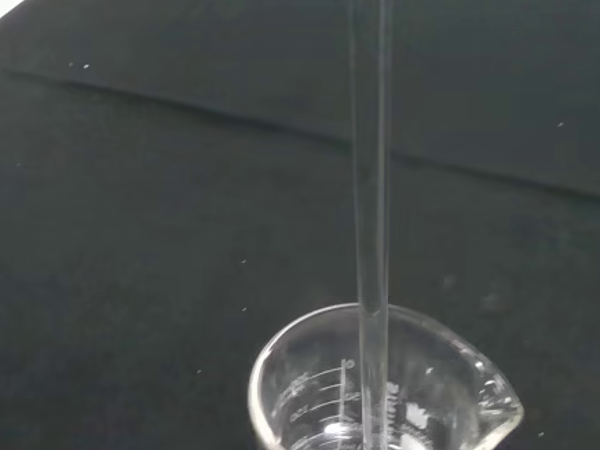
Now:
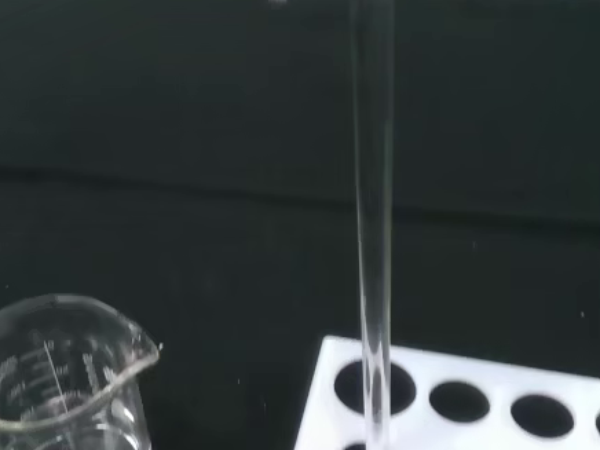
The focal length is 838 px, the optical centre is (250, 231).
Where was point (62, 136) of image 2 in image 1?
[300, 90]
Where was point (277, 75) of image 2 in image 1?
[555, 42]
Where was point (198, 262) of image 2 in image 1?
[475, 263]
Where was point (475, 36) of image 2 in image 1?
out of view
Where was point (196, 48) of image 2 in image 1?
[452, 2]
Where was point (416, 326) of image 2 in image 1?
out of view
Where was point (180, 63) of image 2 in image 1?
[435, 18]
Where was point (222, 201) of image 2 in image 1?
[499, 190]
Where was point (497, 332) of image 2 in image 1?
out of view
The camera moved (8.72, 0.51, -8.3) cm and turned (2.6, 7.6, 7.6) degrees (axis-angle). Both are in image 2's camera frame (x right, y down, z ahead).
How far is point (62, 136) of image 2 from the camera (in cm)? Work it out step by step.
Match in image 1: (300, 90)
Lens distortion: small
Corrected for the turn = (300, 90) rotated by (-2.6, -7.6, -7.6) degrees = (172, 131)
Disparity in x = 172 - 62 = 110 px
Pixels from centre = 172 - 250 = -78 px
Depth = (focal length * move right - pixels from centre * move ahead) / disparity = (838 * 8.72 - (-78) * (-8.3)) / 110 = (7307.36 - 647.4) / 110 = 6659.96 / 110 = 60.5 cm
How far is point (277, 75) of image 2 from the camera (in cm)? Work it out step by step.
Match in image 1: (555, 42)
Lens distortion: small
Corrected for the turn = (555, 42) rotated by (-2.6, -7.6, -7.6) degrees = (409, 58)
Disparity in x = 409 - 277 = 132 px
Pixels from centre = 409 - 250 = 159 px
Depth = (focal length * move right - pixels from centre * move ahead) / disparity = (838 * 8.72 - 159 * (-8.3)) / 132 = (7307.36 - (-1319.7)) / 132 = 8627.06 / 132 = 65.4 cm
